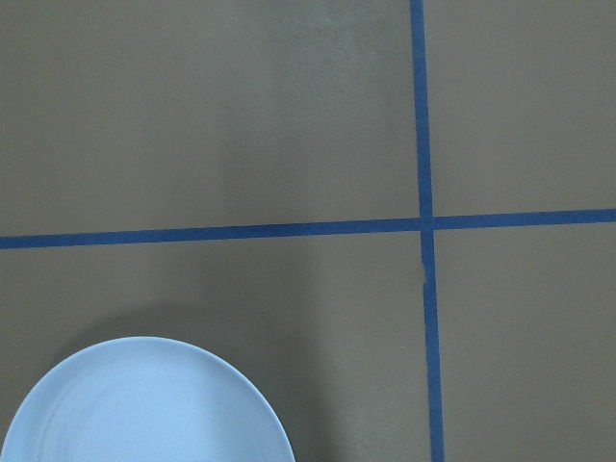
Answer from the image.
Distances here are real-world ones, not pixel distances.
Question: I'd like to know the distance between the point at 334,14 and the point at 269,74.
Answer: 2.7 in

Question: I'd like to know the distance between the point at 613,255 and the point at 481,30.
Answer: 7.9 in

Question: I'd like to know the distance between the point at 346,337 and the point at 427,365.
Answer: 2.6 in

Question: How far off is the point at 133,326 from whoever took this picture?
Answer: 14.2 in

Question: Range to the point at 334,14?
Answer: 13.9 in

Question: Find the distance between the point at 481,30 and the camera.
Answer: 13.7 in

Question: Range to the point at 427,365?
Answer: 13.6 in

Question: camera to the point at 269,74 distance pls
Answer: 14.0 in

